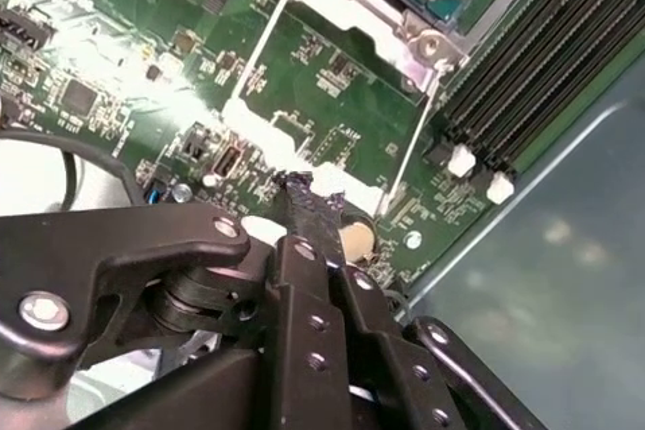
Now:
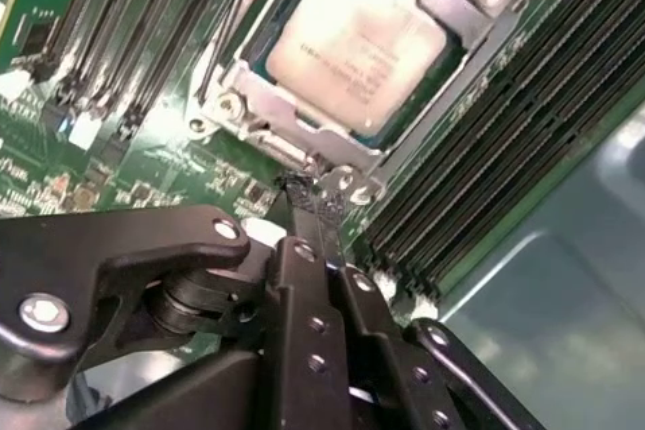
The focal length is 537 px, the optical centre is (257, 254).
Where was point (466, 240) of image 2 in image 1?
[542, 117]
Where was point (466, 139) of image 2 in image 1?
[552, 5]
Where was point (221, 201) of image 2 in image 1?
[302, 74]
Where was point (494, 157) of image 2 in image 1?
[577, 26]
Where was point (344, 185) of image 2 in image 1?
[429, 52]
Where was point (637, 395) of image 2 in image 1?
out of view
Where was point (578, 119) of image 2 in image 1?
out of view
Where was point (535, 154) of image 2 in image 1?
[618, 23]
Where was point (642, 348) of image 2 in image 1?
out of view
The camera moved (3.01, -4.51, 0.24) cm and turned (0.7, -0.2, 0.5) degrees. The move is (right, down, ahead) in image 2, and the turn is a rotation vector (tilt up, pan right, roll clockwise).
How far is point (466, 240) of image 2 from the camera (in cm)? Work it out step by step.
Match in image 1: (542, 117)
Lens distortion: small
Without the rotation = (542, 117) rotated by (-0.7, 0.2, -0.5) degrees = (542, 121)
Disparity in y = 121 - 240 = -119 px
Pixels from centre = 121 - 254 = -133 px
Depth = (focal length * move down - pixels from centre * move ahead) / disparity = (537 * (-4.51) - (-133) * 0.24) / (-119) = (-2421.87 - (-31.92)) / (-119) = -2389.95 / (-119) = 20.1 cm
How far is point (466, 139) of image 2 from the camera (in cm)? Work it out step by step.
Match in image 1: (552, 5)
Lens distortion: small
Without the rotation = (552, 5) rotated by (-0.7, 0.2, -0.5) degrees = (551, 10)
Disparity in y = 10 - 139 = -129 px
Pixels from centre = 10 - 254 = -244 px
Depth = (focal length * move down - pixels from centre * move ahead) / disparity = (537 * (-4.51) - (-244) * 0.24) / (-129) = (-2421.87 - (-58.56)) / (-129) = -2363.31 / (-129) = 18.3 cm
